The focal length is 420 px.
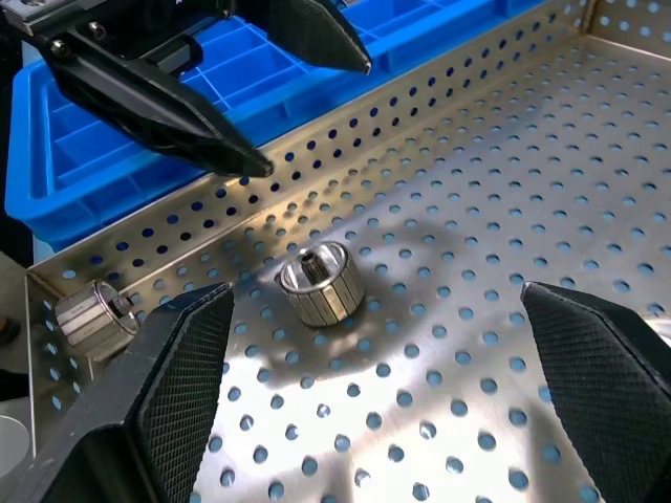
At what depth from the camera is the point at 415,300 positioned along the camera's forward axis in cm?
19.7

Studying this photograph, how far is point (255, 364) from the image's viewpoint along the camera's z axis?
0.633 ft

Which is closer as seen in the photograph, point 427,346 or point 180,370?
point 180,370

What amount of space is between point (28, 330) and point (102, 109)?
106 millimetres

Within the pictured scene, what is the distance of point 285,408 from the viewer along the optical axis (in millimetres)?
177

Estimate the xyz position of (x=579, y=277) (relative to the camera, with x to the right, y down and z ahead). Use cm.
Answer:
(11.3, 1.2, 18.6)

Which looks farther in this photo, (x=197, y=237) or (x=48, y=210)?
(x=197, y=237)

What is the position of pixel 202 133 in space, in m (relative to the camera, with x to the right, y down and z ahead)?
(-0.040, -0.037, 0.129)

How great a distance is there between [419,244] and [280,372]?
0.095 m

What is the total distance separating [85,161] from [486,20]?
0.296m

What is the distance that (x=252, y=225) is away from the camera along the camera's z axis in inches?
9.91

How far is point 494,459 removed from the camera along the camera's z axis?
148 millimetres

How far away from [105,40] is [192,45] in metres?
0.041

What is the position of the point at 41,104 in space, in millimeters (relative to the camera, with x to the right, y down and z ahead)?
(-223, -113, 318)

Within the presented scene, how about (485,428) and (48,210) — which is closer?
(485,428)

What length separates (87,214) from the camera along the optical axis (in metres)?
0.215

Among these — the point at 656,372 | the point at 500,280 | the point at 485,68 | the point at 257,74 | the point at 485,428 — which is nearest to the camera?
the point at 656,372

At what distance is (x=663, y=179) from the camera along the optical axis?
21.0cm

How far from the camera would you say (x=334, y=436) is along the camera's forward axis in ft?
0.541

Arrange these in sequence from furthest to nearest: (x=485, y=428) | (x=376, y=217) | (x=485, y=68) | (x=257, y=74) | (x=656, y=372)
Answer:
(x=257, y=74) → (x=485, y=68) → (x=376, y=217) → (x=485, y=428) → (x=656, y=372)

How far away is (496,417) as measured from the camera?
15.7cm

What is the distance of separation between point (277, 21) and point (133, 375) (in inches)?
6.40

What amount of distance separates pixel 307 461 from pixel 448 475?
2.09 inches
